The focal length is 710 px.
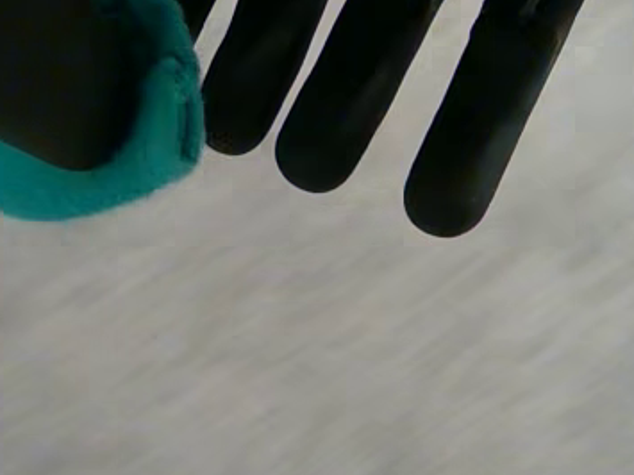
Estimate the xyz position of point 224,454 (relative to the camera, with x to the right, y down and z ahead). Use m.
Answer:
(-0.061, 0.141, 0.458)

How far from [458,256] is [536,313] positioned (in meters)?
0.065

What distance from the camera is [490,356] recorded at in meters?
0.491

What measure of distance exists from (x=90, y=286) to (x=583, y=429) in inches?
13.35

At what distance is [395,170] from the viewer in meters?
0.492

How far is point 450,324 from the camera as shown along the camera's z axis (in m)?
0.490

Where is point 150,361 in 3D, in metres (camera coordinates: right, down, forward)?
(-0.109, 0.082, 0.456)

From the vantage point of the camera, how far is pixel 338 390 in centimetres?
47.2

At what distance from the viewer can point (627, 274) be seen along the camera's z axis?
0.514 meters

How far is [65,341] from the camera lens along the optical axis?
0.448 m

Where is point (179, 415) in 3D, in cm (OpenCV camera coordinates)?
(-9.0, 11.6, 45.7)

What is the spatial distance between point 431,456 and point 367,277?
0.122 metres

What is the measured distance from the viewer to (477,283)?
496 mm

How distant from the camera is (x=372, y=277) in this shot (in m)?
0.484

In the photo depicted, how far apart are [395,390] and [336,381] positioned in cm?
3.9

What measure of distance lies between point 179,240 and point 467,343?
0.204 meters

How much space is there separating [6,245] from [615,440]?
0.423 meters

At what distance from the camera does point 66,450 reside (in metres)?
0.444
